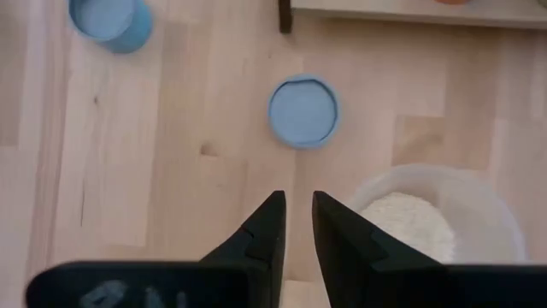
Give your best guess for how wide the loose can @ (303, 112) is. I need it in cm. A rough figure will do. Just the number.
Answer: 6
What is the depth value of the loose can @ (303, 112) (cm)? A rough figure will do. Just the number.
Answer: 24
